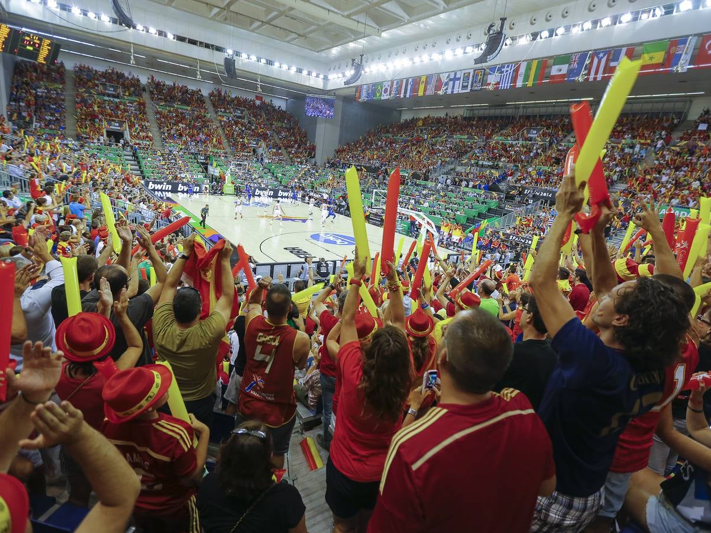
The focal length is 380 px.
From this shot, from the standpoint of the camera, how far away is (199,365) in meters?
2.44

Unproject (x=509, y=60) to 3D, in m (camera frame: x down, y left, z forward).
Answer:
(-11.73, -8.76, 21.56)

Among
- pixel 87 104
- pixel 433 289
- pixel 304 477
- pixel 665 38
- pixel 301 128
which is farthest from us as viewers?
pixel 301 128

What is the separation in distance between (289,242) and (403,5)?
55.0 feet

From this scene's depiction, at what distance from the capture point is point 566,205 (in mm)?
1423

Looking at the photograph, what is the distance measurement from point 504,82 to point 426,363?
23505mm

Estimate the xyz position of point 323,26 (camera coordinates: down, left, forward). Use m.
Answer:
(-17.16, 2.28, 26.89)

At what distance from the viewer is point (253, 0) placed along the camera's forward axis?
23.1 metres

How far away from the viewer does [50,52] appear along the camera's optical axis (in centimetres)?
1943

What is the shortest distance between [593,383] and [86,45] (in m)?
37.6

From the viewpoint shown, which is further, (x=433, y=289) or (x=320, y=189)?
(x=320, y=189)

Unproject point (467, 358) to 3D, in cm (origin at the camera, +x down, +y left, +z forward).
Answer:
(30, -37, 124)

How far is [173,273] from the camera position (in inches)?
110

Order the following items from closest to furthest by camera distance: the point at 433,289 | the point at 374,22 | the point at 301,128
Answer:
1. the point at 433,289
2. the point at 374,22
3. the point at 301,128

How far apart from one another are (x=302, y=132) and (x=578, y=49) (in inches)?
1155

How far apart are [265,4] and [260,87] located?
14384mm

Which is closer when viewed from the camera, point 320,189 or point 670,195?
point 670,195

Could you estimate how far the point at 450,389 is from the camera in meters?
1.30

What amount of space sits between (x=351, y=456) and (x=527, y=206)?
2298 cm

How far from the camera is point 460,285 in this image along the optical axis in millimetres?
5202

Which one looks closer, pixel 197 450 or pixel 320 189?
pixel 197 450

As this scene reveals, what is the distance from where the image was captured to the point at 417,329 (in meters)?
2.36

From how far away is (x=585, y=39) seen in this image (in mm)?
18492
